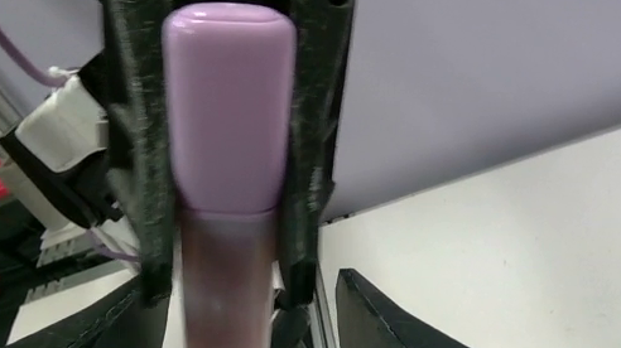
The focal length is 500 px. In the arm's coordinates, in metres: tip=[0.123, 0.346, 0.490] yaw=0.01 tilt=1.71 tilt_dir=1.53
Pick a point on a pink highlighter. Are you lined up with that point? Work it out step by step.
Pink highlighter: pixel (229, 53)
Spot straight below the gripper: (250, 277)
Error right in the picture ~ 0.025 m (measured in the arm's xy plane; from this camera angle, the point appears left of the landing spot)
Error up in the picture ~ -0.009 m (measured in the arm's xy plane; from this camera angle, the point appears above the landing spot)
Picture right, in the arm's axes = (cos(yaw), sin(yaw)) = (cos(0.01), sin(0.01)) = (1.000, 0.010)
Picture up, in the arm's axes = (-sin(yaw), cos(yaw)) = (-0.010, 1.000)
Move = error right * picture right + error up * picture up = 0.025 * (1.000, 0.010) + (-0.009) * (-0.010, 1.000) = (0.025, -0.009) m
Goal = tip + move = (0.123, 0.346) + (0.025, -0.009) = (0.148, 0.337) m
Length of the move = sqrt(0.025**2 + (-0.009)**2) = 0.027 m
Lined up (within 0.02 m)? 0.027 >= 0.02, so no
